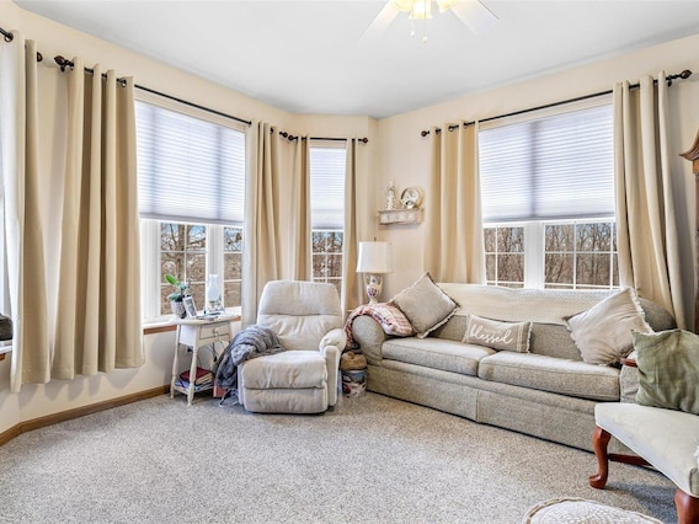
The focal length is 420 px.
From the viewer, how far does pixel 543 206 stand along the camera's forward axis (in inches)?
147

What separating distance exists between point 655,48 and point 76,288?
14.9 feet

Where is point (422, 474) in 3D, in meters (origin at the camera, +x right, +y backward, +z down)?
(0.39, -2.27, 1.15)

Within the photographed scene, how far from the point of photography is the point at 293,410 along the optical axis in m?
3.02

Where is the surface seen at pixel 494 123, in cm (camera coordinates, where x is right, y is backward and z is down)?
(135, -393, -129)

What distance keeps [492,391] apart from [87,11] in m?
3.73

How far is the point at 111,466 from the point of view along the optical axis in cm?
226

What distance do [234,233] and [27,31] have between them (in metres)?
2.13

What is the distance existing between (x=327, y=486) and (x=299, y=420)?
2.85 ft

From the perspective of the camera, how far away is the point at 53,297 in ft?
9.02

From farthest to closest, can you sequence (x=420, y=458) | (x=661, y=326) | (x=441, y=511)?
(x=661, y=326), (x=420, y=458), (x=441, y=511)

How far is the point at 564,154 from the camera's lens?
3610mm

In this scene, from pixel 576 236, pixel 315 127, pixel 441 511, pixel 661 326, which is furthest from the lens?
pixel 315 127

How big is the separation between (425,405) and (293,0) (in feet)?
9.76

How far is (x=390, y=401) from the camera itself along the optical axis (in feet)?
11.1

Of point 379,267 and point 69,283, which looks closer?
point 69,283

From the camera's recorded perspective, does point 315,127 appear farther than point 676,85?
Yes

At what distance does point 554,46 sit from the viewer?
318 centimetres

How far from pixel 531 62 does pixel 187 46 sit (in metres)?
2.73

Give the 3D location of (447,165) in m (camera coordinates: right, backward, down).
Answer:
(0.96, -4.15, -0.96)

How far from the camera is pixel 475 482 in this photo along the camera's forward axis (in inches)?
86.1

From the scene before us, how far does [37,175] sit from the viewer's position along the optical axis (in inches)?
101

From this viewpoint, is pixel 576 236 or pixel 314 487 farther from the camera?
pixel 576 236
